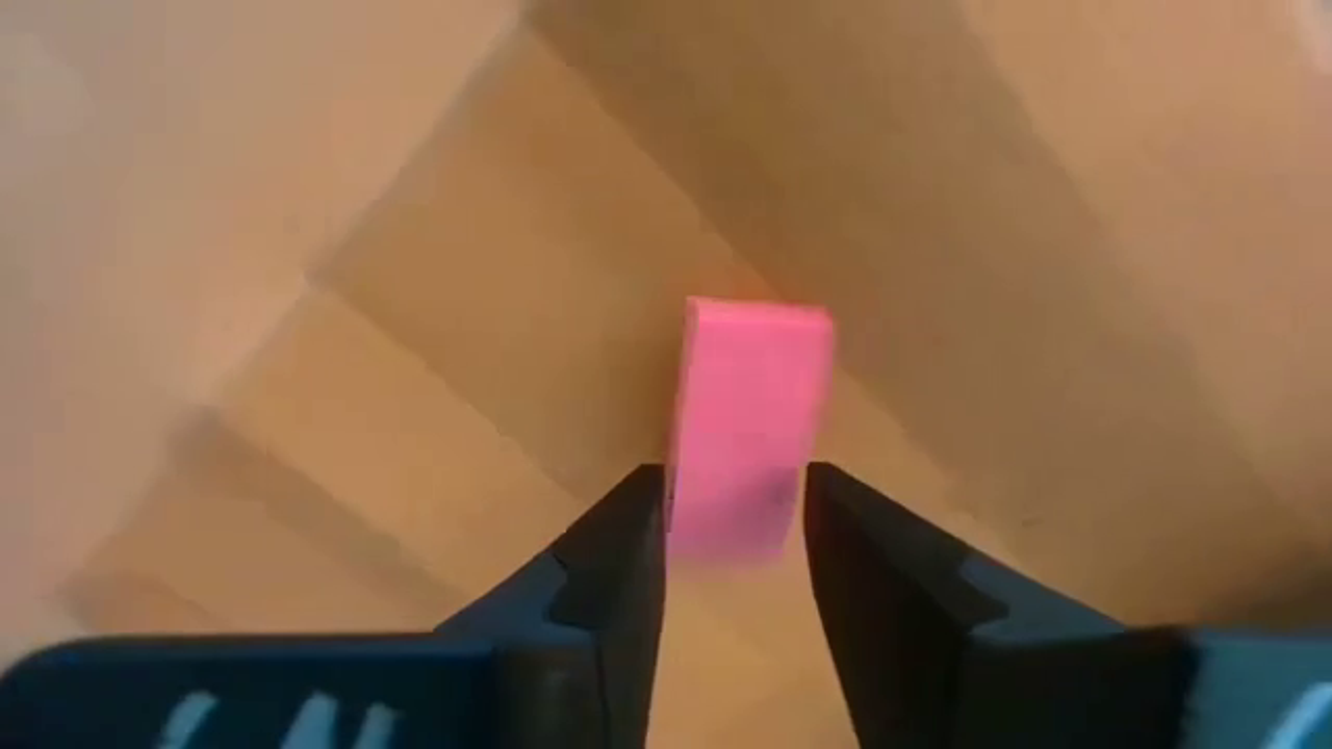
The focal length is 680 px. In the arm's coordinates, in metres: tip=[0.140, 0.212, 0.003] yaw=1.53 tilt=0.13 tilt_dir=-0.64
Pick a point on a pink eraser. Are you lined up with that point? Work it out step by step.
Pink eraser: pixel (748, 425)
Going straight down, the gripper lands at: (742, 491)
Offset right in the picture ≈ 0.001 m
Offset up in the picture ≈ 0.012 m
Picture right, in the arm's axes = (cos(yaw), sin(yaw)) = (cos(1.53), sin(1.53)) = (0.041, 0.999)
Picture up, in the arm's axes = (-sin(yaw), cos(yaw)) = (-0.999, 0.041)
Move = offset right × picture right + offset up × picture up = 0.001 × (0.041, 0.999) + 0.012 × (-0.999, 0.041) = (-0.012, 0.001) m
Goal = tip + move = (0.140, 0.212) + (-0.012, 0.001) = (0.128, 0.213) m
Length of the move = √((-0.012)² + 0.001²) = 0.012 m
Lined up (within 0.02 m)? 0.012 < 0.02, so yes
